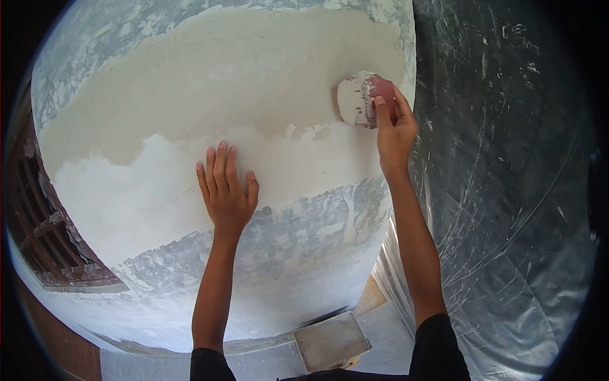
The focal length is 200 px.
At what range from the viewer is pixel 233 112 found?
10.61 inches

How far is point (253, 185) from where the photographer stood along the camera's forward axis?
0.33m

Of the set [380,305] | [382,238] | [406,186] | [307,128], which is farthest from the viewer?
[380,305]

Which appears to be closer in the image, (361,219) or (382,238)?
(361,219)

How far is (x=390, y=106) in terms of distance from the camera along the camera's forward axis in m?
0.28

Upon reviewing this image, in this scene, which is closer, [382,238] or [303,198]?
[303,198]

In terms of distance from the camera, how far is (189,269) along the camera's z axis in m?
0.42

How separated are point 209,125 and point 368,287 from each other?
1769mm

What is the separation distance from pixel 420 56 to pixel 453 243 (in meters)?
0.53

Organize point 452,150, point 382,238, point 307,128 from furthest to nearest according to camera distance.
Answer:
point 382,238, point 452,150, point 307,128

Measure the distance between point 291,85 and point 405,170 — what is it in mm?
228

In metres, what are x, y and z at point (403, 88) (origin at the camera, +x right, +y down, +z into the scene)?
(0.209, -0.225, 0.327)

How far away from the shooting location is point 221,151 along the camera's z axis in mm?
282

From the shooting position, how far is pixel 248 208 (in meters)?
0.34

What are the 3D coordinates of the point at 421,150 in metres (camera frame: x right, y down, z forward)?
(0.335, -0.129, 0.475)

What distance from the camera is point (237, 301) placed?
1.856 ft

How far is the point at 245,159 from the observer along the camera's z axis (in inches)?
12.69

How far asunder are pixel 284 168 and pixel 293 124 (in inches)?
3.35

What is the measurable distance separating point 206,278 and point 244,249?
129 mm

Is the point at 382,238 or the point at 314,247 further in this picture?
the point at 382,238

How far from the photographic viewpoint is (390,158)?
0.895 ft

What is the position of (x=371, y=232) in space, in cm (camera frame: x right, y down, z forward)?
(20.9, 11.4, 57.4)

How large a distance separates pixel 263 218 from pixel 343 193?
18.5 cm
